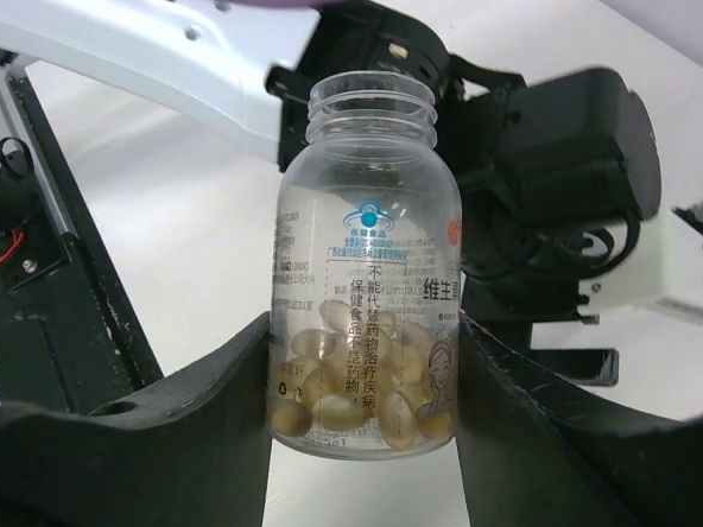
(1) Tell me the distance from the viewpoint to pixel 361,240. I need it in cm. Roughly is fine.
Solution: 11 centimeters.
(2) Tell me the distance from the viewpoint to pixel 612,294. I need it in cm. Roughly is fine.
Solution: 25 centimeters.
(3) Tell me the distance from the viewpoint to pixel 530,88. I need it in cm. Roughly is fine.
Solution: 20 centimeters.
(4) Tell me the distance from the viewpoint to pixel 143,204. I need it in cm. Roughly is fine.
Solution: 56 centimeters.
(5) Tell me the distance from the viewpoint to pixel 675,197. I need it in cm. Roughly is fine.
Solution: 46 centimeters.
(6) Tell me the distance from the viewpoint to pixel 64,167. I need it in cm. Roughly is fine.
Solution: 60 centimeters.
